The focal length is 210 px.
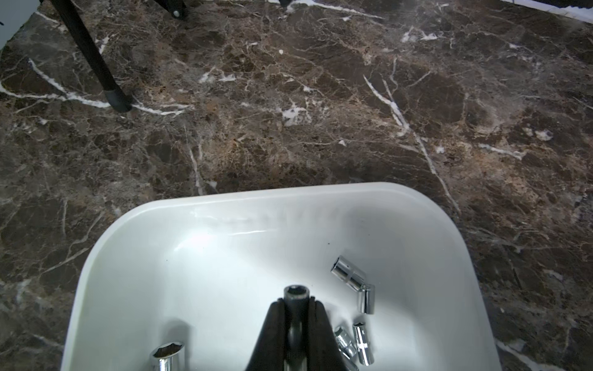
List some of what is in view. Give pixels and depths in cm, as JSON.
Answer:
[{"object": "socket", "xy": [297, 295], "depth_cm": 8.7}]

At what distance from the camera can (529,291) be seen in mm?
182

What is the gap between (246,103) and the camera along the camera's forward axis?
240 mm

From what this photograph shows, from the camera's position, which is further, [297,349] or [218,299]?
[218,299]

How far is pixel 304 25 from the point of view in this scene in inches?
10.60

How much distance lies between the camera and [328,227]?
0.19 meters

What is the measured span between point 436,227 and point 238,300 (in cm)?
16.3

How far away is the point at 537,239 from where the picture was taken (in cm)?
19.3

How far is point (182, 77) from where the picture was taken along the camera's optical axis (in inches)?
9.96

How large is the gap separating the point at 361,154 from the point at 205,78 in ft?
0.66

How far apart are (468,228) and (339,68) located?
8.23 inches

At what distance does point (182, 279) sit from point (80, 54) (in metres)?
0.31

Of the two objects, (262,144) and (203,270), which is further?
(262,144)

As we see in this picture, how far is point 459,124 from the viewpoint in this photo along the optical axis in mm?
227

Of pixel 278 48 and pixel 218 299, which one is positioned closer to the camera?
pixel 218 299

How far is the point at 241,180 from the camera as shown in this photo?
216 mm

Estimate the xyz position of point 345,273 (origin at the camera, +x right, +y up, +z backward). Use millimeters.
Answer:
(46, -68, -182)

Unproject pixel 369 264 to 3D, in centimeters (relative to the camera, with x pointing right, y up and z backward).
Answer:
(6.7, -6.1, -18.4)
